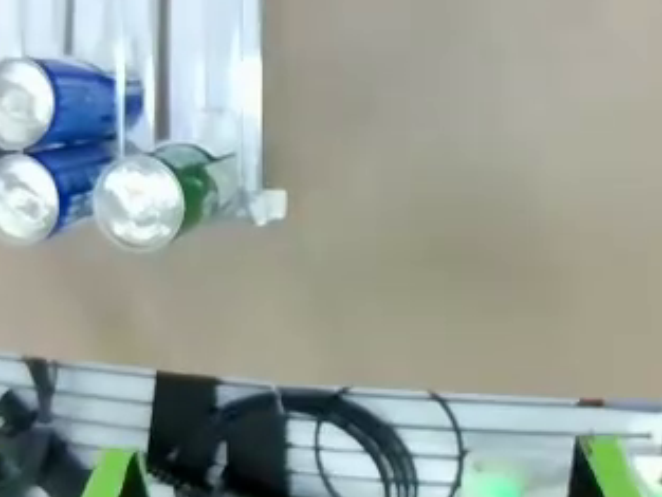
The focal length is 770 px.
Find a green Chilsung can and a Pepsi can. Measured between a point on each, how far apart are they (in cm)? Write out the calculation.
Green Chilsung can: at (153, 197), depth ≈ 39.1 cm
Pepsi can: at (34, 193), depth ≈ 39.7 cm
Difference across the image ≈ 7.2 cm
Depth difference = 39.7 - 39.1 = 0.6 cm
Straight-line distance = √(difference across the image² + depth difference²) = √(7.2² + 0.6²) = 7.2 cm
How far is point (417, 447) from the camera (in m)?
0.71
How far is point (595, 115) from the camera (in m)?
0.50
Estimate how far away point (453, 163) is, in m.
0.52
